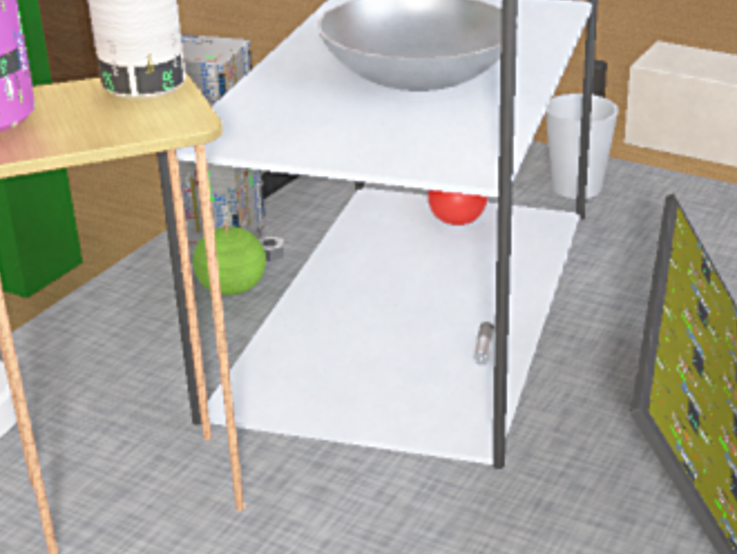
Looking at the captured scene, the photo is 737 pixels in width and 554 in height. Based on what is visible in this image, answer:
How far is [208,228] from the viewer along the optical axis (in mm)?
808

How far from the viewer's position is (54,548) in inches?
34.85

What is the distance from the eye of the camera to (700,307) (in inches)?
36.37

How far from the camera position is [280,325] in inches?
44.72

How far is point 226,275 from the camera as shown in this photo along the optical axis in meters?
1.158

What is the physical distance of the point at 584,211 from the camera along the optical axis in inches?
51.06

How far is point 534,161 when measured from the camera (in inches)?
56.29

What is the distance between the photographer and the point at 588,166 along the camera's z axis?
131.8 cm
